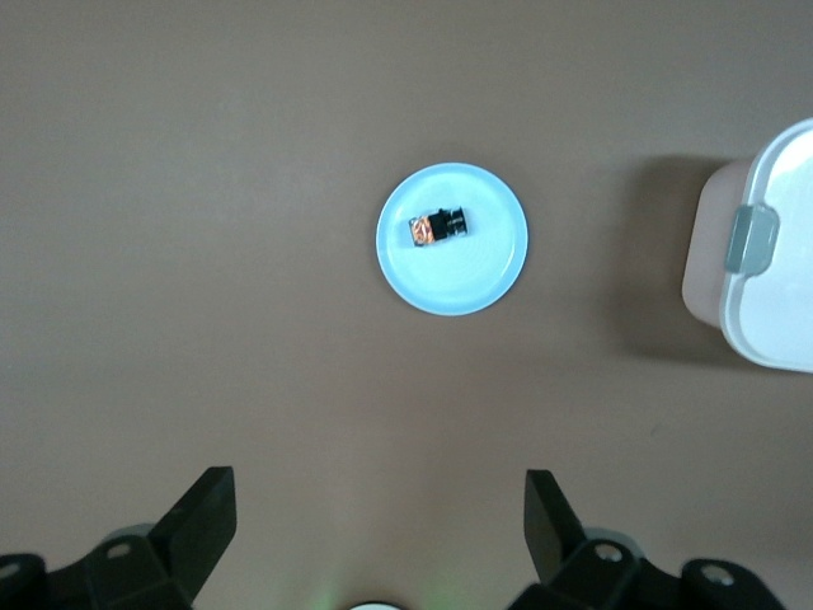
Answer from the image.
(1) Measured side to side, is the blue plate larger than 43 cm?
Solution: Nope
(2) need distance the orange switch at (435, 229) to the blue plate at (488, 273)
Give it in cm. Round it.
Solution: 9 cm
(3) Camera distance of the orange switch (cm)? Round it.
Solution: 59 cm
